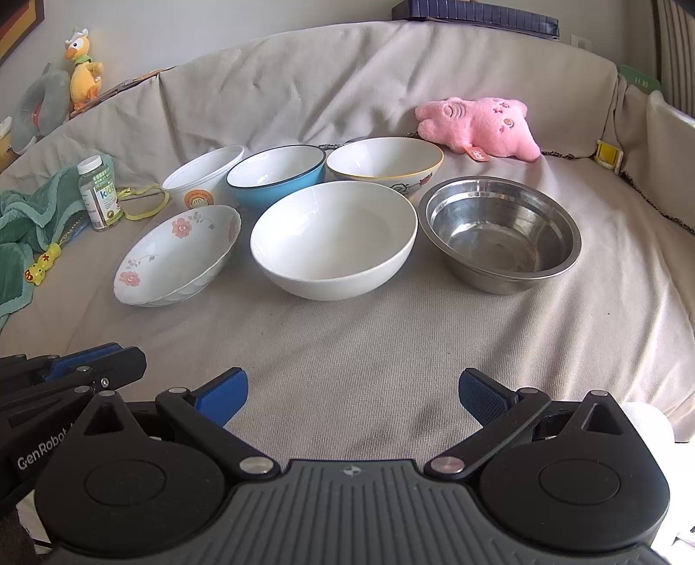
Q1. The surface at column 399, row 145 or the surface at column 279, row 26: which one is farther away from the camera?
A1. surface at column 279, row 26

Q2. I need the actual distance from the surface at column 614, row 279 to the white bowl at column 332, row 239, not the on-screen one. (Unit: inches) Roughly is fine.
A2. 14

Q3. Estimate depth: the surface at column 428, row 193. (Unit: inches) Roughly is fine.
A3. 13

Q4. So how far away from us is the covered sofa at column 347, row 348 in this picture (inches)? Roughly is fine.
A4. 11

